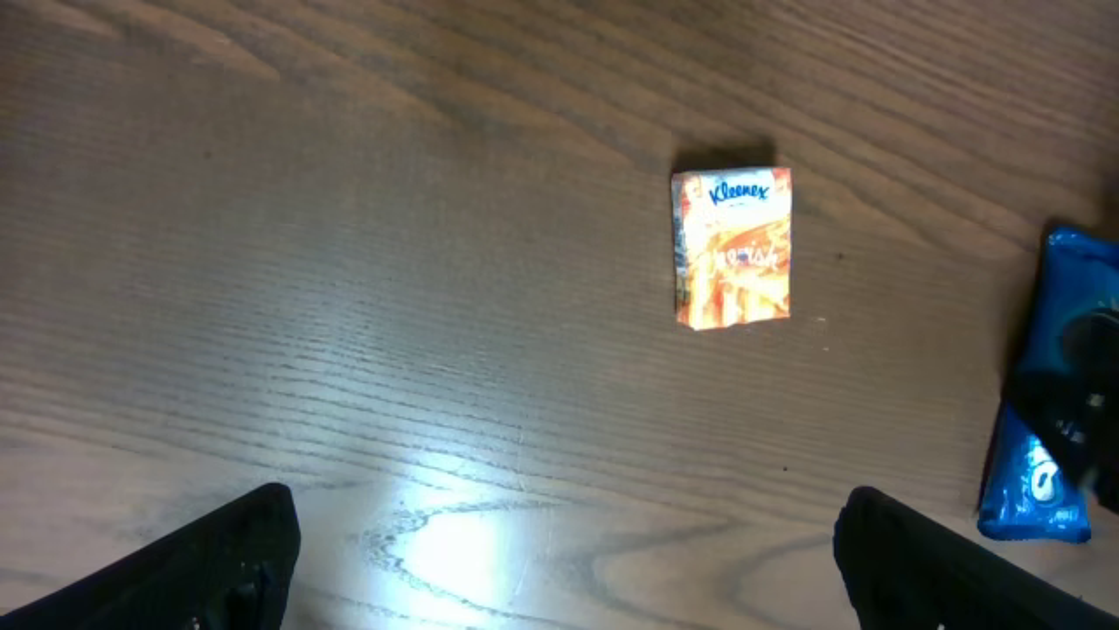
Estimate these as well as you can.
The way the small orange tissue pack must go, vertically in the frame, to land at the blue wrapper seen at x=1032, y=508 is down.
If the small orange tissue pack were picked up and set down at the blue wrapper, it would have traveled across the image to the right.
